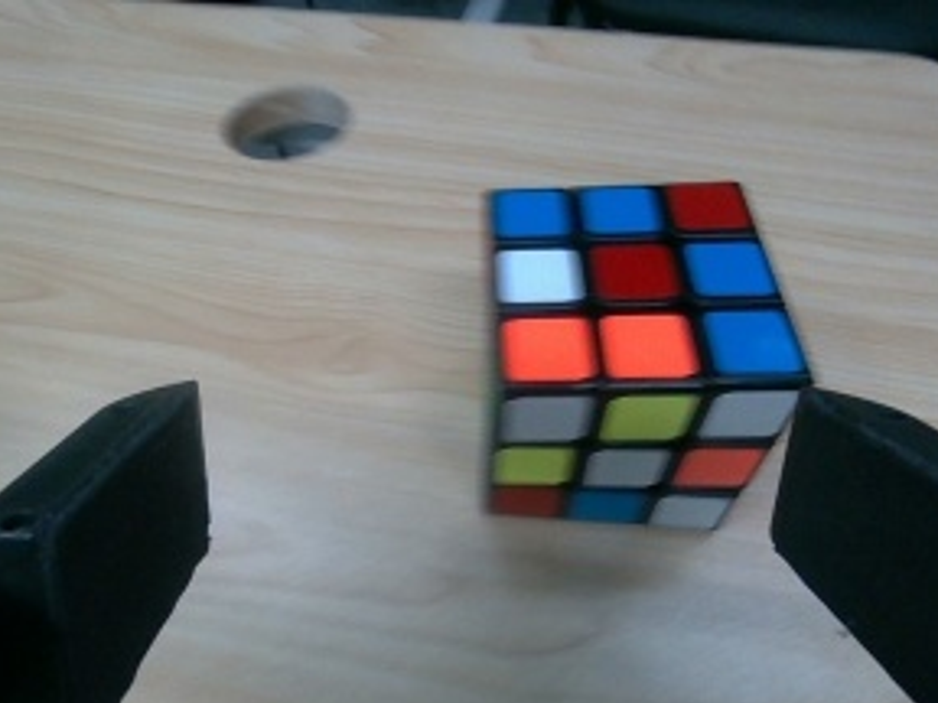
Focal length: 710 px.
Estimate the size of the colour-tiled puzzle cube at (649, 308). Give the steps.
Real size ≈ 7.6 cm
Opposite edges: (649, 187), (649, 522)
Size in pixels = 522 − 187 = 335 px
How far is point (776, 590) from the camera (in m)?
0.16
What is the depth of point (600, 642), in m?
0.15
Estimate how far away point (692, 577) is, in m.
0.16
